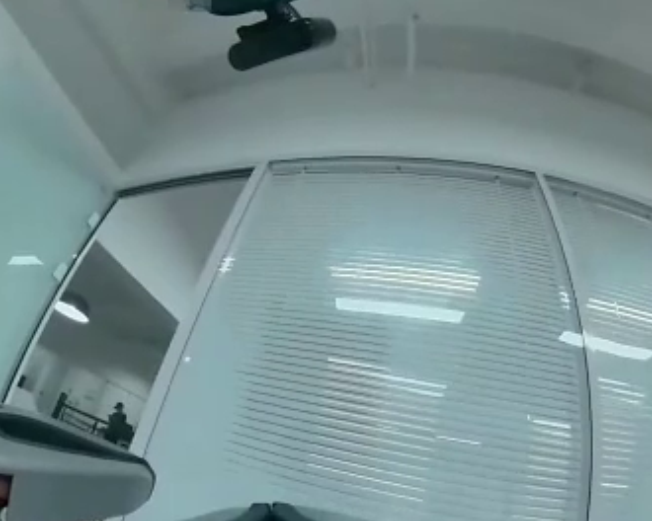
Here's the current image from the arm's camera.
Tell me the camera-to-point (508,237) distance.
It's about 91.2 centimeters away.
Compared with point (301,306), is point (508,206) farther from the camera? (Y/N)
Y
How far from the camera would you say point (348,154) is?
124.7 centimeters or so.
